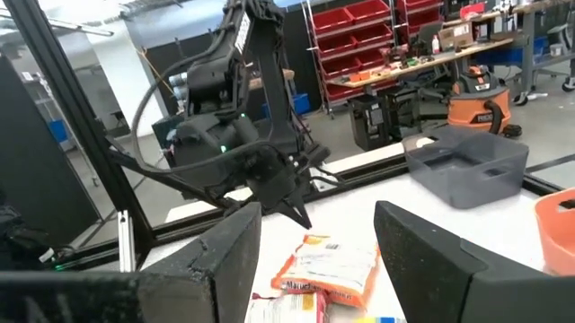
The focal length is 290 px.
forward reach from fingertips to the orange bin seen at (555, 219) - 8in.
wrist-cam vertical offset from the tool axis to the orange bin seen at (555, 219) - 5in down.
the orange bin seen at (555, 219) left or right of hand - Right.
